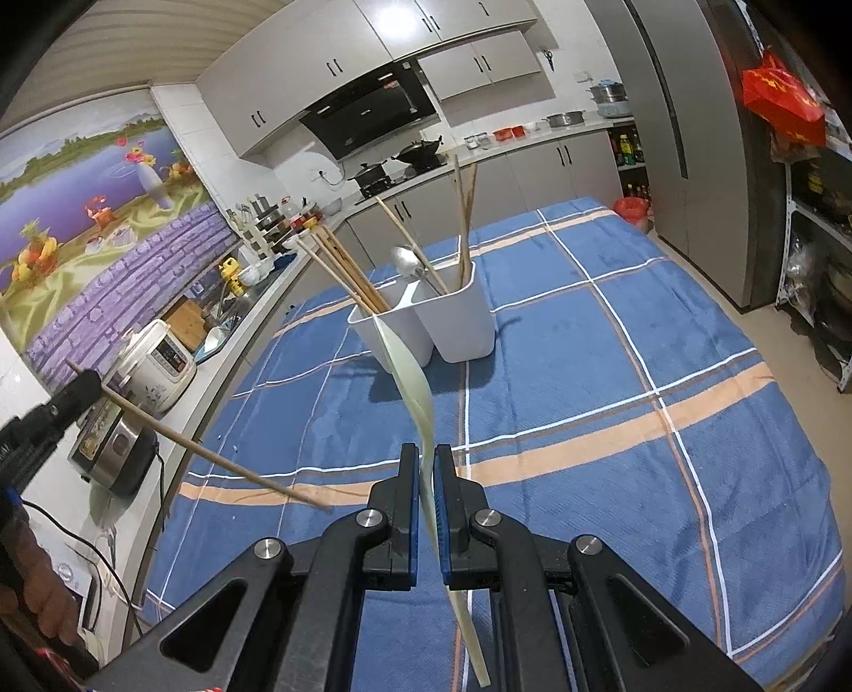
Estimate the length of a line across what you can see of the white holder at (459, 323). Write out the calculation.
Real size ≈ 7.3 cm
Opposite edges: (425, 328), (488, 306)
Apparent size = √((488 − 425)² + (328 − 306)²) = 67 px
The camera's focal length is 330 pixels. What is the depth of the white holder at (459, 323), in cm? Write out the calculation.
Distance from the camera = focal length × real size ÷ apparent size = 330 × 7.3 ÷ 67 = 36.0 cm
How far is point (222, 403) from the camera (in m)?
0.90
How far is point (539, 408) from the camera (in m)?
0.29
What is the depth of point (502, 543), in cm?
6.9
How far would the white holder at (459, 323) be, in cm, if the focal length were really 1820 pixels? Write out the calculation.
Distance from the camera = focal length × real size ÷ apparent size = 1820 × 7.3 ÷ 67 = 198.3 cm
